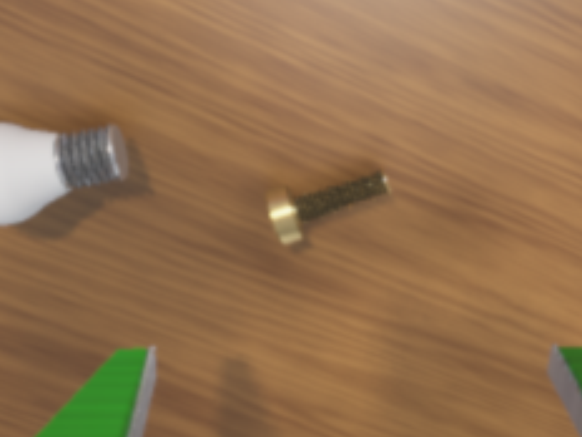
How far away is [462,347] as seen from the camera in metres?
0.236

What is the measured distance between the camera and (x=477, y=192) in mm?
210

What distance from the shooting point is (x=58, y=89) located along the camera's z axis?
19.1 centimetres

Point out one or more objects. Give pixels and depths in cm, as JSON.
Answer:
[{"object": "bulb", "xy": [28, 169], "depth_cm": 17.8}, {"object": "bolt", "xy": [317, 204], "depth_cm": 19.8}]

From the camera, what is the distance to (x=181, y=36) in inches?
7.31

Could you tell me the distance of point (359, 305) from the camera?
226 mm

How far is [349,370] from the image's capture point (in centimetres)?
23.8
